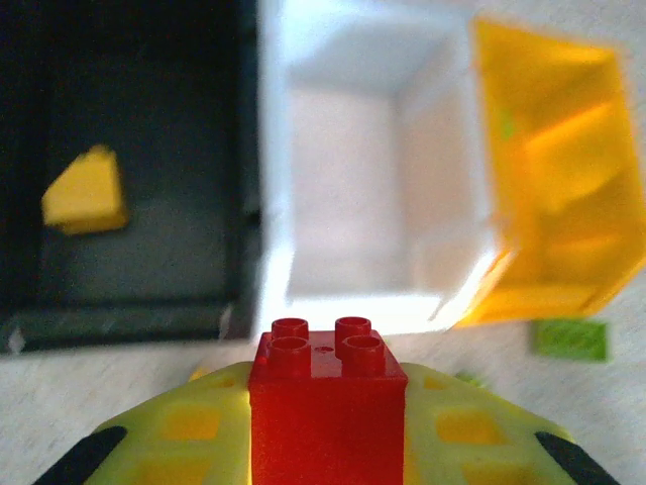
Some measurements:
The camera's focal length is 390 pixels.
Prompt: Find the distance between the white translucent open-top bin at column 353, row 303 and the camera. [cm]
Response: Around 21.2 cm.

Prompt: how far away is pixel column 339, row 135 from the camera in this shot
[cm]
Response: Around 27.5 cm.

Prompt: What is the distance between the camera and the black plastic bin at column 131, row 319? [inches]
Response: Around 7.2 in.

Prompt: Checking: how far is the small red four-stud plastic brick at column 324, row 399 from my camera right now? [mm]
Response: Around 70 mm.

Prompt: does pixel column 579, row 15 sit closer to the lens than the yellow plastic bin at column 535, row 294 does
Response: No.

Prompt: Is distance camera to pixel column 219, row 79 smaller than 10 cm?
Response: No.

